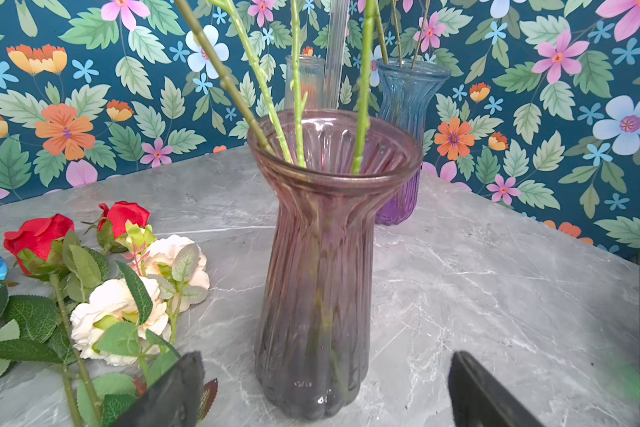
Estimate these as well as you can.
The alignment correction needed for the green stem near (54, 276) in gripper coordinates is 27.2 centimetres to the left and 10.5 centimetres down.
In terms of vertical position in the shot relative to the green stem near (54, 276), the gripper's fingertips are further down.
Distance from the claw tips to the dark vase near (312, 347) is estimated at 11.9 centimetres.
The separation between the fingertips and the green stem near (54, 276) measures 33.9 centimetres.
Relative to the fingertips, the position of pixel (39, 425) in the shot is lower.
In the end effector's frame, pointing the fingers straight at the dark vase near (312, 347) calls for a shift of 1.0 centimetres to the left and 8.8 centimetres down.
